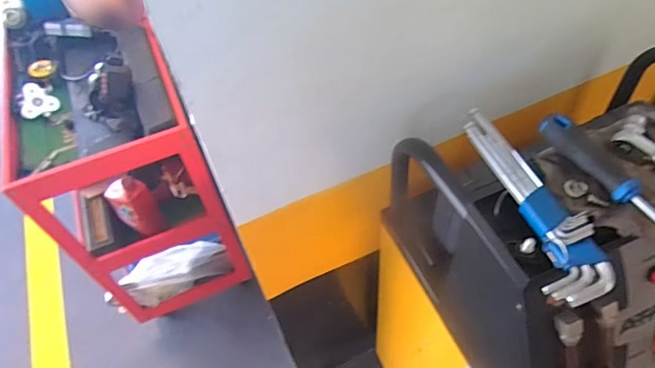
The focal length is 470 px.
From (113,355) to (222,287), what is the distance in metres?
0.44

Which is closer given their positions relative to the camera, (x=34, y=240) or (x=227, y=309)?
(x=227, y=309)

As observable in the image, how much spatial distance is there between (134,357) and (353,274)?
75.9 centimetres

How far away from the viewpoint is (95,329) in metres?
1.46

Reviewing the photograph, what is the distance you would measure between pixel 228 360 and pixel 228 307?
0.15 meters

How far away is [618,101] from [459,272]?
1.397 ft

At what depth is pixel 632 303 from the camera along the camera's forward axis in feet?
1.53

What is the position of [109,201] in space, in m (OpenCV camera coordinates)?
(-0.511, 0.041, 1.101)

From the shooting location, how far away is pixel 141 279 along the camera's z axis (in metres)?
1.27

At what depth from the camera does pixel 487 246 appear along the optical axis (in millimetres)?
444

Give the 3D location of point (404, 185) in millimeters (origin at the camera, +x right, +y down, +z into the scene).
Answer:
(109, 2, 658)

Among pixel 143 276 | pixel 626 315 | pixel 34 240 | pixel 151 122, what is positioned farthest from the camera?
pixel 34 240

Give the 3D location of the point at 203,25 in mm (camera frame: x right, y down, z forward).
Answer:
(-125, -160, 472)

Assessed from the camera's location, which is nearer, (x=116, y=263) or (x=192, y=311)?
(x=116, y=263)

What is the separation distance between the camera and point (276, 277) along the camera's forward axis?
835 mm

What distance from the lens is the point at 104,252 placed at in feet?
3.65

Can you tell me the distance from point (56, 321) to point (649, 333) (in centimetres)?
154.3

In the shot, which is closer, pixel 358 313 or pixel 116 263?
pixel 116 263

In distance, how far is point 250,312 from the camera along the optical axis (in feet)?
4.50

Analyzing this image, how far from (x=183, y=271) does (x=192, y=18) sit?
3.250 ft

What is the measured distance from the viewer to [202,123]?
1.638ft

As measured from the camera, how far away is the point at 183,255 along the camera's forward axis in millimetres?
1328

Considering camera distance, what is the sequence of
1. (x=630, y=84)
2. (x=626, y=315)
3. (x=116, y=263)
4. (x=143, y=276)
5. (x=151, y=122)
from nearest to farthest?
(x=626, y=315) → (x=630, y=84) → (x=151, y=122) → (x=116, y=263) → (x=143, y=276)
